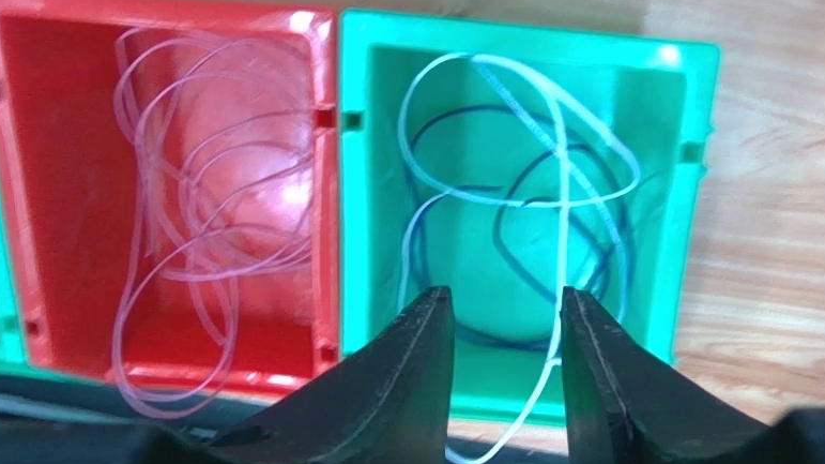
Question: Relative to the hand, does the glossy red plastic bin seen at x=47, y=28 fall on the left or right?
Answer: I'm going with left.

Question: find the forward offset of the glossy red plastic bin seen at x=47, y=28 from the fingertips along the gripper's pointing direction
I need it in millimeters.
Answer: Around 124 millimeters forward.

